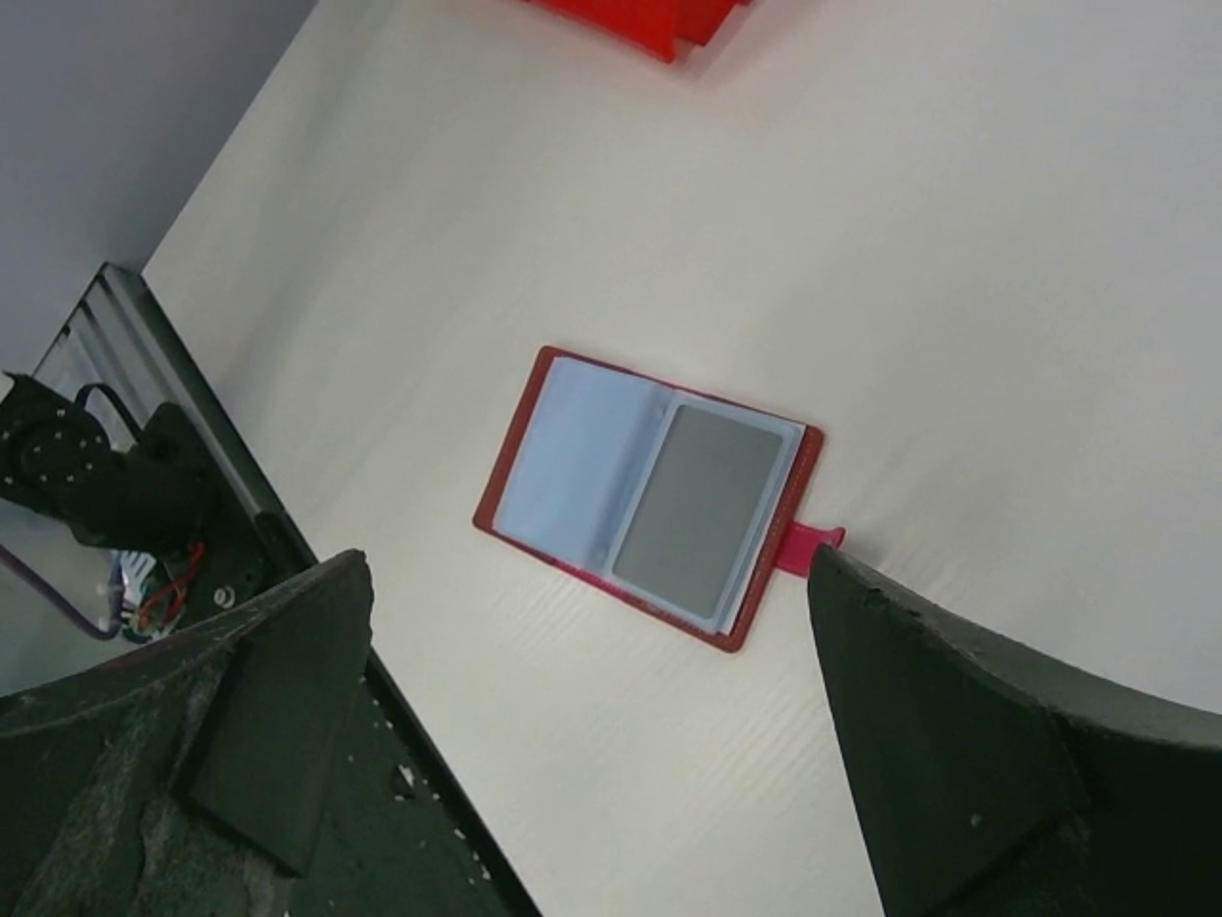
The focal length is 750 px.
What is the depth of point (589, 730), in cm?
34.5
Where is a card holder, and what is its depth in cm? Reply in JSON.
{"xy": [655, 488], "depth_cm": 34.6}
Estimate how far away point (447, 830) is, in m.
0.37
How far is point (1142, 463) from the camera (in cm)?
26.4
